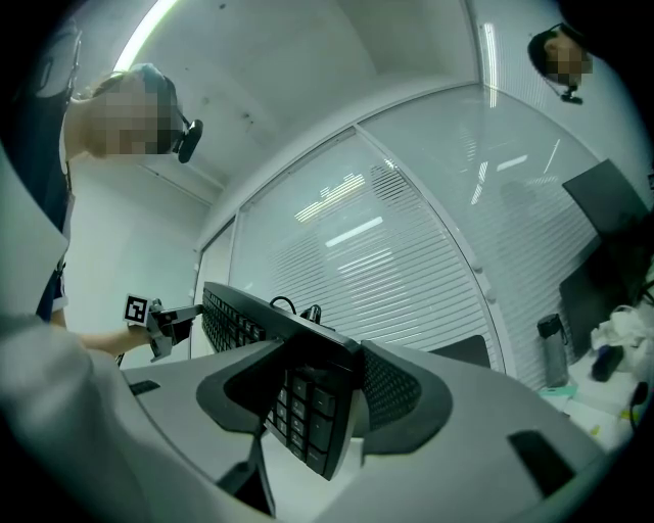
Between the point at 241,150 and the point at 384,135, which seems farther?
the point at 241,150

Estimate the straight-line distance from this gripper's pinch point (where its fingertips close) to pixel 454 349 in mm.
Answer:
417

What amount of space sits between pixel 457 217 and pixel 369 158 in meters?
0.547

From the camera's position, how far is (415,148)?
56.7 cm

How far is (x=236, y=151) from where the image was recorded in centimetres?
156.4

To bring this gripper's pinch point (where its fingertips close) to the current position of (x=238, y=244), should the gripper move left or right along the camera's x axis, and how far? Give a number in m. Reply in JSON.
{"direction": "left", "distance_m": 0.662}

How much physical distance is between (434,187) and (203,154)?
256.3cm

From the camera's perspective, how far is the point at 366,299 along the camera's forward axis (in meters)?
0.501

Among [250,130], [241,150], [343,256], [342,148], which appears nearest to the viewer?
[343,256]

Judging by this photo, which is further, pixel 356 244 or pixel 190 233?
pixel 190 233

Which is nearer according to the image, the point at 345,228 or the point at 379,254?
the point at 379,254

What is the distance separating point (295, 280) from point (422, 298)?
0.510 meters

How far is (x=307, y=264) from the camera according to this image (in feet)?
2.265

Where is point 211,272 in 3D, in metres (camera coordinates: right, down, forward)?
(-1.159, 0.080, 1.370)

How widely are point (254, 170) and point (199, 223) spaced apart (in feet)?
3.776

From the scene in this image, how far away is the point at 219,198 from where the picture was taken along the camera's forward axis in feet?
5.994

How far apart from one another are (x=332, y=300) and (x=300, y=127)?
70.32 inches

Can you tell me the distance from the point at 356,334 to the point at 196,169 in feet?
8.545

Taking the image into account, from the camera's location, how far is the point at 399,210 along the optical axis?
538 millimetres

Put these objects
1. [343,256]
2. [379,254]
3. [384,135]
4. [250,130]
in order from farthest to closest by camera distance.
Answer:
[250,130] > [384,135] > [343,256] > [379,254]

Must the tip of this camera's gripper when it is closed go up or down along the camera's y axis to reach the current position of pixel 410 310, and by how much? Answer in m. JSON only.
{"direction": "down", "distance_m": 0.085}

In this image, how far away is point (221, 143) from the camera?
143.0cm

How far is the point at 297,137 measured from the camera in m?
1.226

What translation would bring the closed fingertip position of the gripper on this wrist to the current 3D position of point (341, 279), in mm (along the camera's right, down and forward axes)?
(74, 4, 468)

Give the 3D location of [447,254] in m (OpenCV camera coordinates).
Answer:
(0.383, -0.030, 0.404)

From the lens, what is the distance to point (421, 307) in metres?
0.402

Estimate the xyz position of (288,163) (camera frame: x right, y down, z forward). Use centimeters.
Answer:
(-28.1, -79.7, 107.6)
